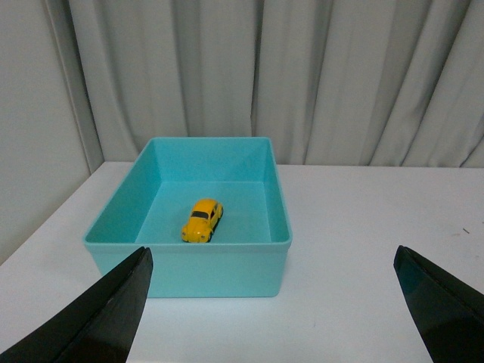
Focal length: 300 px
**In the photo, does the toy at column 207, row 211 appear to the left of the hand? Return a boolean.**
true

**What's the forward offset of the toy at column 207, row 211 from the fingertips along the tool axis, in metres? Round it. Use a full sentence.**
Measured along the approach axis, the fingertips are short of the toy at column 207, row 211 by 0.30 m.

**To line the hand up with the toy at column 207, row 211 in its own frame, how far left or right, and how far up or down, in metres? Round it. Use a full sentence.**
To center the toy at column 207, row 211 on the tool axis, the gripper moves 0.06 m to the left and 0.19 m down.

